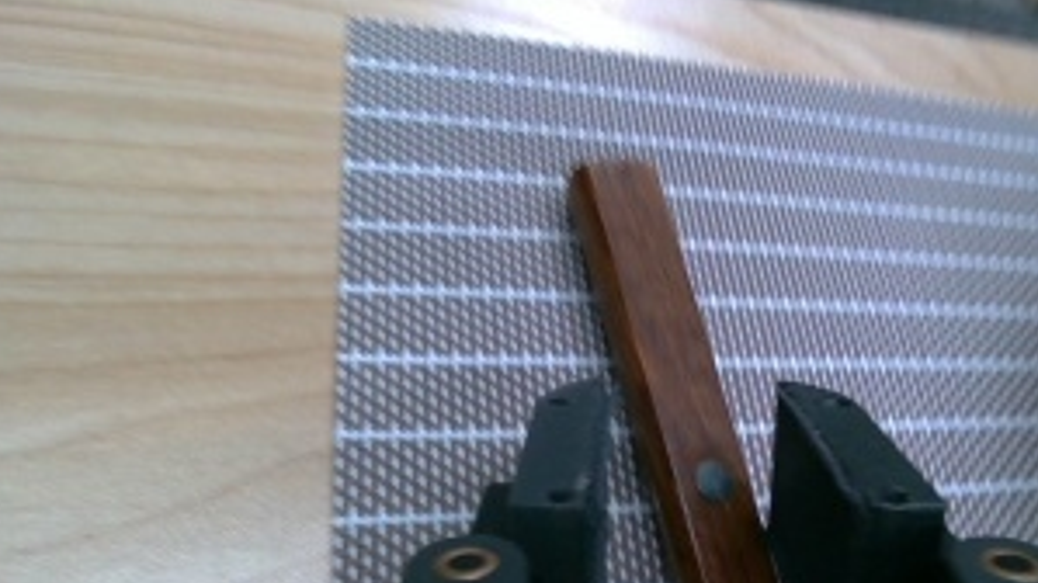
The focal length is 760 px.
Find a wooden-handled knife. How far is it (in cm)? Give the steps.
Pixel: (692, 470)
Edges: (645, 472), (742, 446)
Size in the image = √((742 - 645)² + (472 - 446)²) = 100 px
Physical size ≈ 1.3 cm
Distance from the camera = focal length × physical size / size in the image = 760 × 1.3 / 100 = 9.9 cm
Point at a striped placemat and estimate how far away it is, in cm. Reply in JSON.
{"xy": [966, 262], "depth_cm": 16.7}
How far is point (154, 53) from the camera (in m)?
0.133
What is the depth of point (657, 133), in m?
0.158
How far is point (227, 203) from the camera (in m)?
0.124
